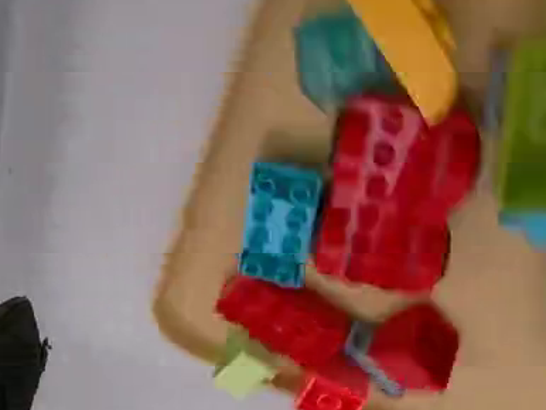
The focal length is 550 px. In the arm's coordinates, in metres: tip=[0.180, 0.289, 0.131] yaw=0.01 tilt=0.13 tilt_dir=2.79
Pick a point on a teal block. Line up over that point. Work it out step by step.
Teal block: pixel (341, 58)
Spot straight below the gripper: (349, 69)
Error right in the picture ≈ -0.003 m
Error up in the picture ≈ 0.004 m
Picture right, in the arm's axes = (cos(yaw), sin(yaw)) = (cos(0.01), sin(0.01)) = (1.000, 0.010)
Picture up, in the arm's axes = (-sin(yaw), cos(yaw)) = (-0.010, 1.000)
Move = error right * picture right + error up * picture up = -0.003 * (1.000, 0.010) + 0.004 * (-0.010, 1.000) = (-0.003, 0.004) m
Target = tip + move = (0.180, 0.289) + (-0.003, 0.004) = (0.177, 0.293) m
Distance to move = sqrt((-0.003)^2 + 0.004^2) = 0.005 m
Lined up before moving (within 0.02 m)? 0.005 < 0.02, so yes
